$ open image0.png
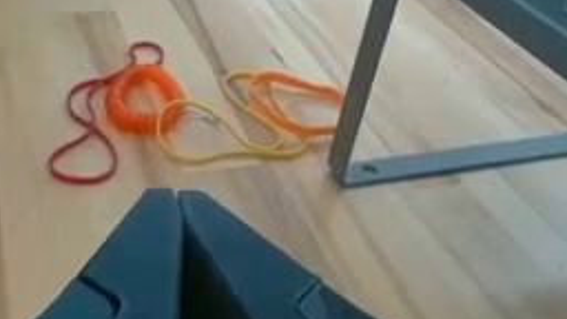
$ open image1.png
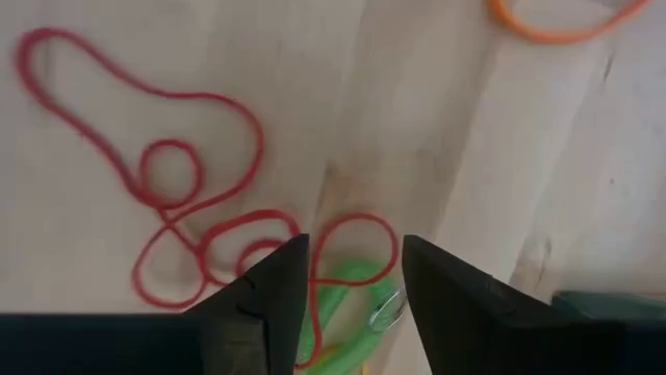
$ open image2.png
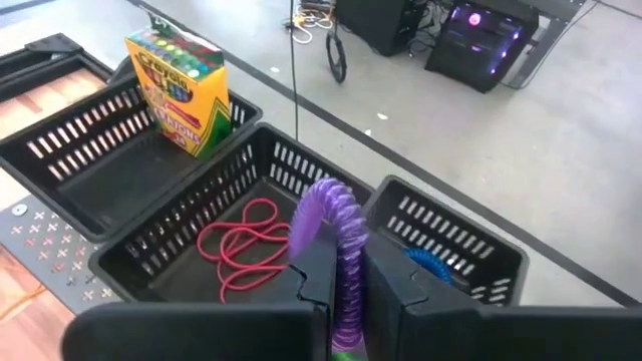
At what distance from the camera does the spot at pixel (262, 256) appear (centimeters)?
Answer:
25.2 cm
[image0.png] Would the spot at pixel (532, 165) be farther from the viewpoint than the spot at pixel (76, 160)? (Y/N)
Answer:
Y
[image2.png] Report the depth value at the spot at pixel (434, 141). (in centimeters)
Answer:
182.5 cm
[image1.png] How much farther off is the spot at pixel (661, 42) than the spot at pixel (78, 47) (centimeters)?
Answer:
2.2 cm
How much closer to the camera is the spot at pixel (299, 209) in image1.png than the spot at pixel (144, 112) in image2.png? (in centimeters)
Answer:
16.7 cm
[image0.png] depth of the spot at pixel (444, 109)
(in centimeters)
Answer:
44.8 cm
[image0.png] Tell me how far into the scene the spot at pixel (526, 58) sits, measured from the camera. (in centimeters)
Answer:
51.2 cm
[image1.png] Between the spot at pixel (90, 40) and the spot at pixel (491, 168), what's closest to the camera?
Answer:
the spot at pixel (90, 40)
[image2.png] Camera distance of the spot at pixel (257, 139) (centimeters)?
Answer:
26.5 cm
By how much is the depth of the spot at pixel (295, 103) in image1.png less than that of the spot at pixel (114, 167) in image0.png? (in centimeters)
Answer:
23.6 cm
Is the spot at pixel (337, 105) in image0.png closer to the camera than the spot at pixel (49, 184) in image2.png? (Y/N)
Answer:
N
